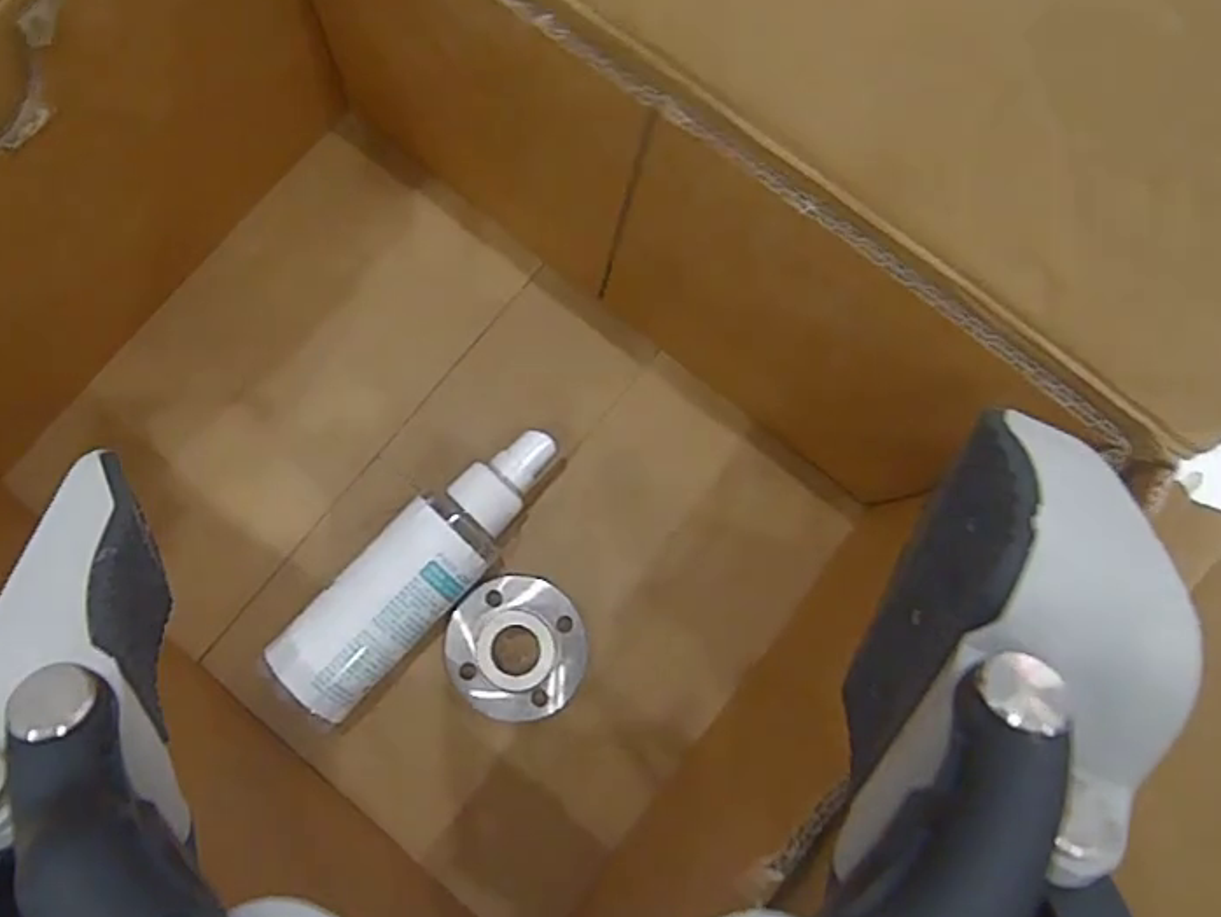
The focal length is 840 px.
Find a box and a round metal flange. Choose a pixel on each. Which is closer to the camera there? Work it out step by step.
Box: pixel (746, 16), depth ≈ 18.6 cm
Round metal flange: pixel (511, 639), depth ≈ 32.6 cm
Compare the depths: 18.6 < 32.6
Closer to the camera: box
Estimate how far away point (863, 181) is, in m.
0.193
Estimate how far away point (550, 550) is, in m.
0.338
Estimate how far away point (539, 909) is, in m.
0.312
